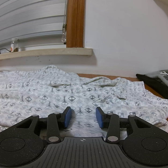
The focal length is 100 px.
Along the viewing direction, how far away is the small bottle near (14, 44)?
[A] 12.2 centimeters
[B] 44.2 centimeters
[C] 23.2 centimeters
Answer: B
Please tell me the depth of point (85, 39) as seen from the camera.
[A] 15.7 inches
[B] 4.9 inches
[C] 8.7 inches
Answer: A
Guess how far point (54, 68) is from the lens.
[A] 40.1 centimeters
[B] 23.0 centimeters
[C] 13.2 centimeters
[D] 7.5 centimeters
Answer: A
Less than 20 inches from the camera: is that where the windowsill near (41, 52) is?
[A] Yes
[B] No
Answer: A
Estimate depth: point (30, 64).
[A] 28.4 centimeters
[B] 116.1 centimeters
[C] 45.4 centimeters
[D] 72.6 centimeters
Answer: C
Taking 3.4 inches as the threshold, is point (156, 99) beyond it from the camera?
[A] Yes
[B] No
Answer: A
